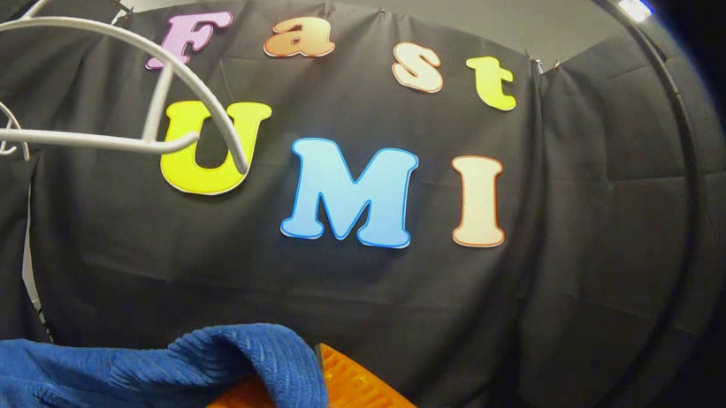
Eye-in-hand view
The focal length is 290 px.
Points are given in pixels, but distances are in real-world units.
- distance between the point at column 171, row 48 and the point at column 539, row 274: 1.43 m
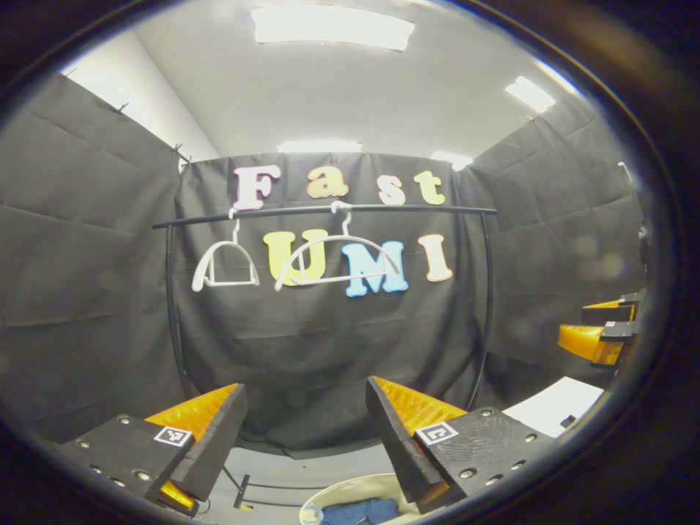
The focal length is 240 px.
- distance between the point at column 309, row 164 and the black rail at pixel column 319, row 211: 1.06 m
